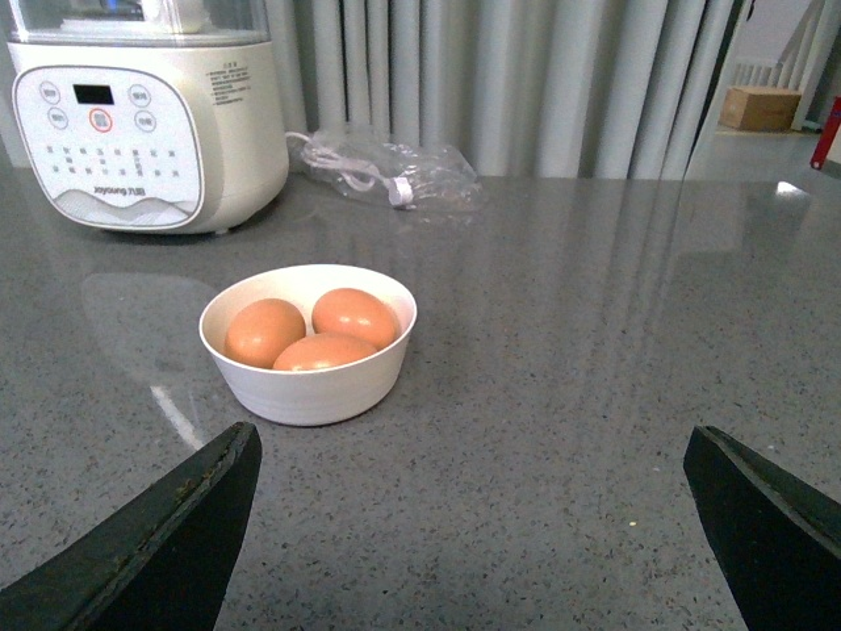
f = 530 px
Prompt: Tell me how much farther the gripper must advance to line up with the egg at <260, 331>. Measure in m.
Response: Around 0.170 m.

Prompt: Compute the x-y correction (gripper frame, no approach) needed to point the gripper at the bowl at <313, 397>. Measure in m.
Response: Left: 0.061 m and down: 0.090 m.

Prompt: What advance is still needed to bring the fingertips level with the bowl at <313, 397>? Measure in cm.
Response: Around 12.7 cm.

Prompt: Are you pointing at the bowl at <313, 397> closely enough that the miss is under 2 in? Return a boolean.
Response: False

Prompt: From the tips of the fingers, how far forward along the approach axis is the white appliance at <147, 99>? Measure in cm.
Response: Around 36.4 cm.

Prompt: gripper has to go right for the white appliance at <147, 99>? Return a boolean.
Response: False

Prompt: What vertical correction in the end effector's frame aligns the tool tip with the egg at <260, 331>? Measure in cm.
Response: Down: 7.9 cm.

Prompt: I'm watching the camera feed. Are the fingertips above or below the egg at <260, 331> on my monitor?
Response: Below.

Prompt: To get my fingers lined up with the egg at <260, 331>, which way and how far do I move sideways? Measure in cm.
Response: Left: 9.7 cm.

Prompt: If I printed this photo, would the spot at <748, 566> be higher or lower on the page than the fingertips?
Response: Lower.

